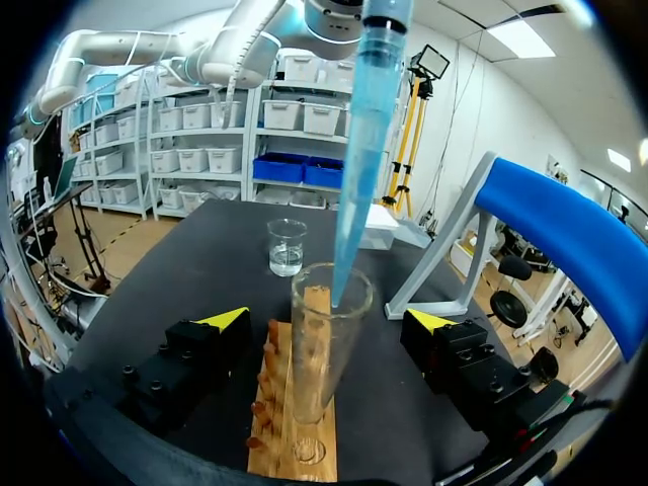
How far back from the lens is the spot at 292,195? 2.01 metres.
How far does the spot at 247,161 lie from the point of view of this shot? 1.62 metres.
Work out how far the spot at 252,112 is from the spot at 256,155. 0.42 metres.
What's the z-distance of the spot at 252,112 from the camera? 1.42 metres.
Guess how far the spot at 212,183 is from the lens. 1.91 metres.
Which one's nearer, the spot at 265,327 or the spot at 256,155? The spot at 265,327.
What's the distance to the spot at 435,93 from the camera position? 1.76 metres.
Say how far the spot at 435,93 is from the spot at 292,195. 1.98 metres.
